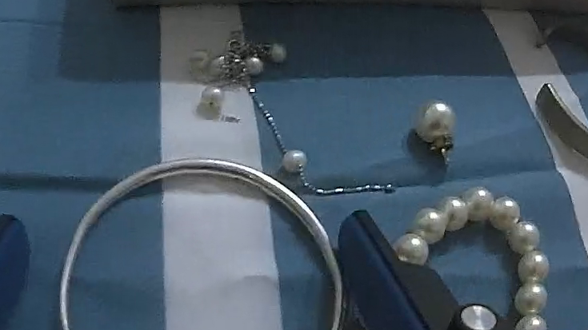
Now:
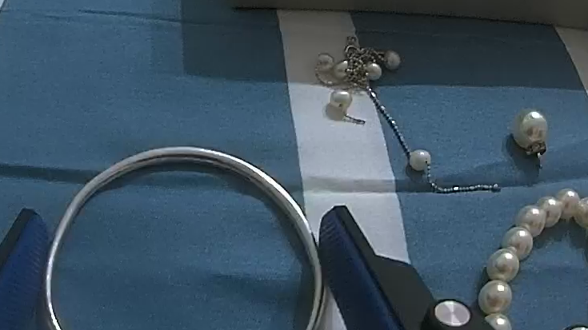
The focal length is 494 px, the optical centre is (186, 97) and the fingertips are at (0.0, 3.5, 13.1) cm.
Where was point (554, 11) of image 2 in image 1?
out of view
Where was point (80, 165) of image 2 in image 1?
out of view
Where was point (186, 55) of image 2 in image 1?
[61, 59]
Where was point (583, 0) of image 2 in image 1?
out of view
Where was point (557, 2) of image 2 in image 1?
out of view
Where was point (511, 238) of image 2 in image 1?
[403, 246]
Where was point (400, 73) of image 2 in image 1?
[287, 66]
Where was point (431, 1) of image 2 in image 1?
out of view
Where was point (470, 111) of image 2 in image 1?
[367, 104]
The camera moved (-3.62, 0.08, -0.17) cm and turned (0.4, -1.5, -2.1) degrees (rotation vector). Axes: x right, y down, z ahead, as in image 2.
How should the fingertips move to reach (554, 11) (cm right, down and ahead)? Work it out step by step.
In image 1: out of view, so can't triangulate
Depth by eye ≈ 16.3 cm
Right of the camera ≈ 15.5 cm
Down from the camera ≈ -3.6 cm
Offset = (right, down, depth) - fingertips = (15.5, -3.6, 16.3) - (0.0, 3.5, 13.1) = (15.5, -7.1, 3.2) cm
Would the fingertips close on that exact spot? no
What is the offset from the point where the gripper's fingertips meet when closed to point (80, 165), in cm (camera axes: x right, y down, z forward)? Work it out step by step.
In image 1: out of view, so can't triangulate
Depth by eye ≈ 13.6 cm
Right of the camera = (x - centre x) · depth / focal length = (80 - 186) · 13.6 / 494 = -2.9 cm
Down from the camera = (y - centre y) · depth / focal length = (165 - 97) · 13.6 / 494 = 1.9 cm
Offset = (right, down, depth) - fingertips = (-2.9, 1.9, 13.6) - (0.0, 3.5, 13.1) = (-2.9, -1.6, 0.5) cm
Would the fingertips close on that exact spot? maybe
